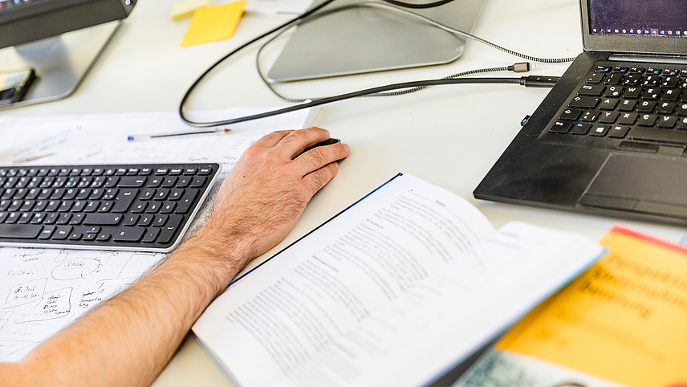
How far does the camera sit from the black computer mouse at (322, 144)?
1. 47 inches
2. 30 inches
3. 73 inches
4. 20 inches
1. 47 inches
